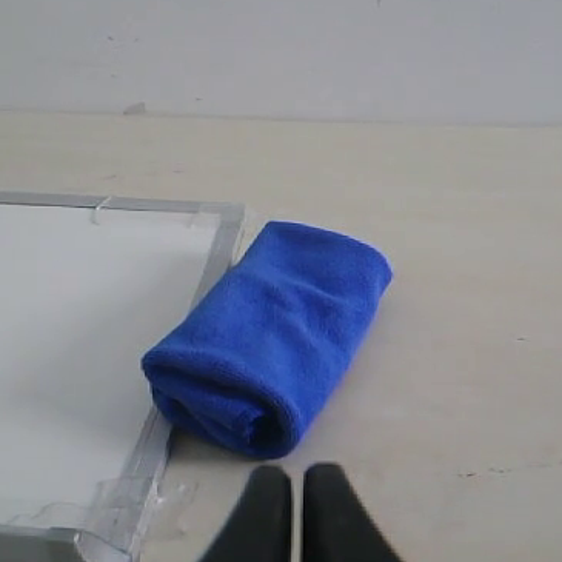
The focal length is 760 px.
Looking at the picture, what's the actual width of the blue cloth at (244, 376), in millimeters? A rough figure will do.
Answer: 77 mm
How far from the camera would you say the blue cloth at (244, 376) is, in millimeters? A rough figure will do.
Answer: 321 mm
